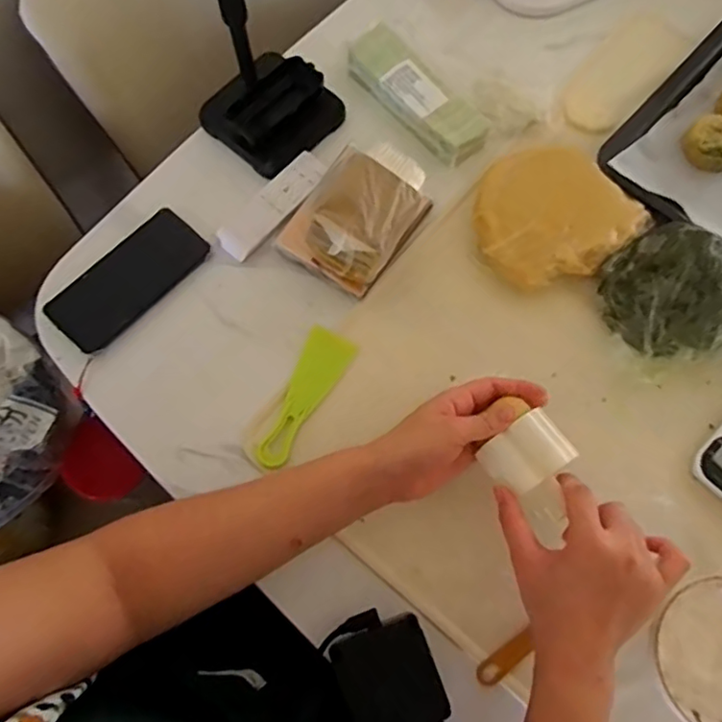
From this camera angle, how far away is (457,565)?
50.7 cm

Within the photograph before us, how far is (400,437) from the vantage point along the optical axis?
463 mm

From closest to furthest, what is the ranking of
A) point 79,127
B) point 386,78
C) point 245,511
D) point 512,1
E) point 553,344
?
point 245,511 < point 553,344 < point 386,78 < point 512,1 < point 79,127

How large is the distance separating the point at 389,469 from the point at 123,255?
0.355m

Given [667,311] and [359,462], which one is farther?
[667,311]

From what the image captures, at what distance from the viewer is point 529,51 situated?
0.690m

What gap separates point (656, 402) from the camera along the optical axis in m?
0.551

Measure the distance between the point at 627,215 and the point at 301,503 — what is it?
413mm

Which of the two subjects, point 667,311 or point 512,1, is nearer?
point 667,311

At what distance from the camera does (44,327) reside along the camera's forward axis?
57.9cm

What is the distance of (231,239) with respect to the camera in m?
0.607

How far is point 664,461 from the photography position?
1.762 feet

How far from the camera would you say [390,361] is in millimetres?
582

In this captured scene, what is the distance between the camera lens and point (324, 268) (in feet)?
1.878

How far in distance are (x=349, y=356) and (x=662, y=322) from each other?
11.06 inches

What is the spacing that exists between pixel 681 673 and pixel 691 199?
452mm

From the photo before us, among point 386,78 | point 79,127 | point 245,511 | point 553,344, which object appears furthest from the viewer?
point 79,127

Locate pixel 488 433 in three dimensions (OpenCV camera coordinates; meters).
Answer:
(0.099, 0.057, 0.463)

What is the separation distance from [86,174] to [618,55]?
0.719m

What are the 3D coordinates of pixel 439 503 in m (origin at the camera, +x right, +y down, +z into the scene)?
(0.069, 0.125, 0.521)

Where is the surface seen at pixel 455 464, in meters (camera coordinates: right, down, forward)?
(0.075, 0.082, 0.469)

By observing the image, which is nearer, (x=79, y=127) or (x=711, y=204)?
(x=711, y=204)

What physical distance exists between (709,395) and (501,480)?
0.239 m
